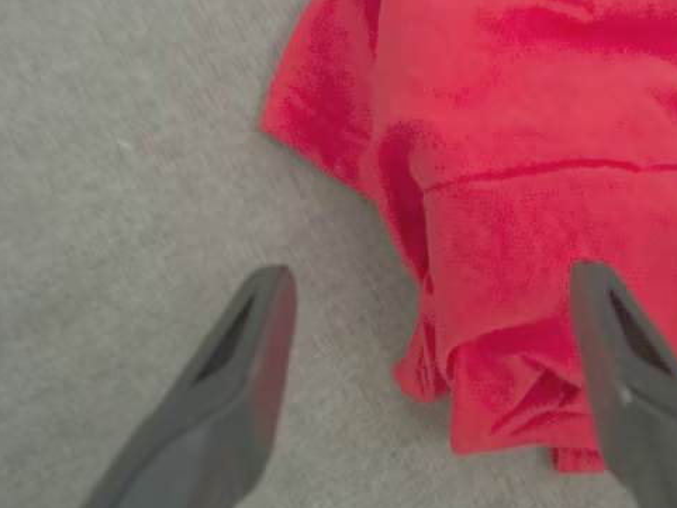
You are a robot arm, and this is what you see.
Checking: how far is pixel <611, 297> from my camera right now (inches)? roughly 3.6 inches
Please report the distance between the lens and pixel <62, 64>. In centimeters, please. roughly 23.2 centimeters
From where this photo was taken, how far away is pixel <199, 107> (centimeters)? roughly 23.3 centimeters
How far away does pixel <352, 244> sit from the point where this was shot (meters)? roughly 0.228 meters
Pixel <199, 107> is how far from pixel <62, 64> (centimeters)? roughly 4.5 centimeters
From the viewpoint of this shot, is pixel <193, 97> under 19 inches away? yes
